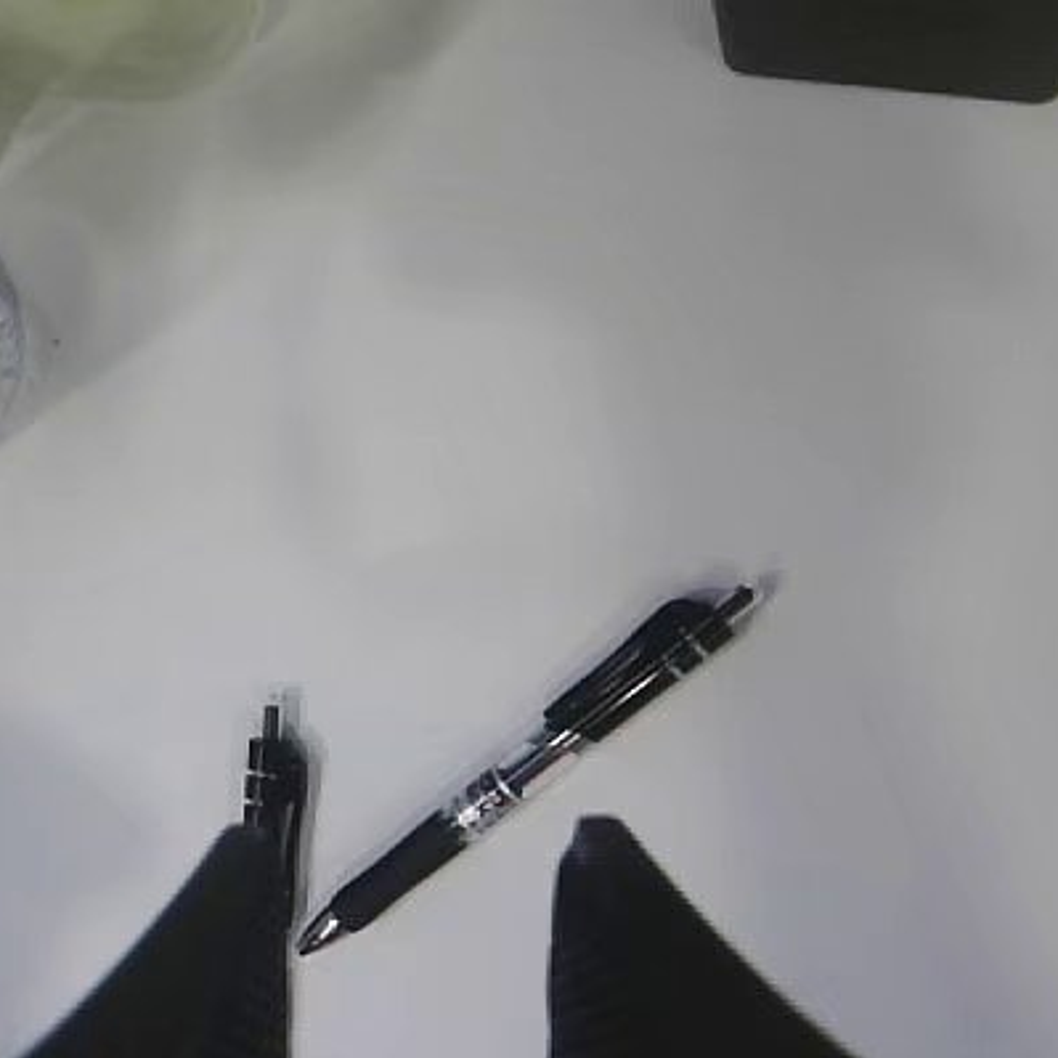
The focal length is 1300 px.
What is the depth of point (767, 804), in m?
0.307
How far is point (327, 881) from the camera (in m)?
0.342
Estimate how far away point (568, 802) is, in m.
0.322
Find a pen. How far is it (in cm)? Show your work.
Pixel: (690, 629)
Edge pixels: (301, 941), (744, 586)
Size in pixels = sqrt((744 - 301)^2 + (941 - 586)^2) = 568 px
Physical size ≈ 14.3 cm
Depth = focal length * physical size / size in pixels = 1300 * 14.3 / 568 = 32.7 cm
